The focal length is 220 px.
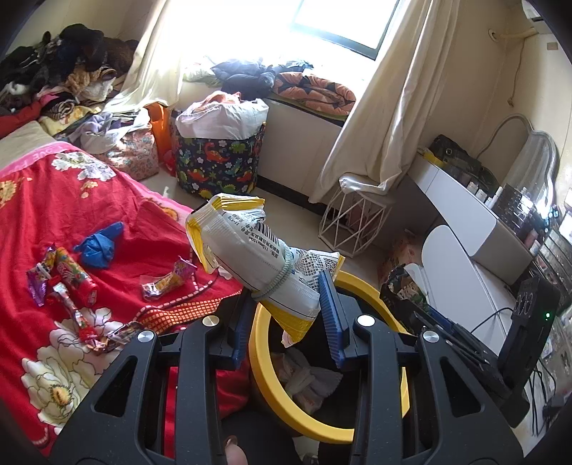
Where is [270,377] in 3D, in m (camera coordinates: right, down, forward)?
(-0.015, 0.148, 0.181)

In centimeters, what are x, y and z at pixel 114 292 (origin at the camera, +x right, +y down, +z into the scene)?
(-21.1, 8.0, 20.3)

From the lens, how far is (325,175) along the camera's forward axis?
1.246m

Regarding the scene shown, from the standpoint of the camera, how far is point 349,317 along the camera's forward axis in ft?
0.270

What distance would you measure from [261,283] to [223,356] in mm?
36

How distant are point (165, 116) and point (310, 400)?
1744 millimetres

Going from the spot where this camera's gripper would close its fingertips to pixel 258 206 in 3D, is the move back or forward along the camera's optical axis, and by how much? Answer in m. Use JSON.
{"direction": "back", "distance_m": 0.024}

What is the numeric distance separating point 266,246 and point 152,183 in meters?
1.462

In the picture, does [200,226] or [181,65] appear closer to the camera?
[200,226]

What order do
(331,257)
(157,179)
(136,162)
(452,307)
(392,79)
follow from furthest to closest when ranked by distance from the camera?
(157,179), (136,162), (392,79), (452,307), (331,257)

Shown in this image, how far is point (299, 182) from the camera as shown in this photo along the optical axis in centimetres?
151.5

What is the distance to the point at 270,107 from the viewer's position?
1273mm

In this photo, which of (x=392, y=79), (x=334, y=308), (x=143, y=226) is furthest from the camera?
(x=392, y=79)

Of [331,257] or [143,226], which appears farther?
[143,226]

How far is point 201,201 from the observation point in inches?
49.06

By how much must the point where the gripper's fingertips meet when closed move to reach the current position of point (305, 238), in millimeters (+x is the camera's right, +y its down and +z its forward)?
(118, 30, 1201)

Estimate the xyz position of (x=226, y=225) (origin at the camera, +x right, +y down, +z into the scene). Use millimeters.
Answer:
(-23, -1, 85)

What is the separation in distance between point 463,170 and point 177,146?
1.658 m

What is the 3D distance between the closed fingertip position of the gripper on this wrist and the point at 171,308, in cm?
18.6

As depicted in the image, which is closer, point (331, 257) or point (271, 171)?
point (331, 257)

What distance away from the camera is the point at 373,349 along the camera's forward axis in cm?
6.0

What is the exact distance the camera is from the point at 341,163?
121.4 centimetres

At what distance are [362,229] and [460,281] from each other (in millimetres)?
736

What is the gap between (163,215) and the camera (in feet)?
1.017

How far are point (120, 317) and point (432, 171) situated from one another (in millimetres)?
1175

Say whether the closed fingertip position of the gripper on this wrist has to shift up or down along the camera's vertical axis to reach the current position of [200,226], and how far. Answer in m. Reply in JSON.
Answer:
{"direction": "up", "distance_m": 0.035}

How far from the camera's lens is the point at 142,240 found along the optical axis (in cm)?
27.3
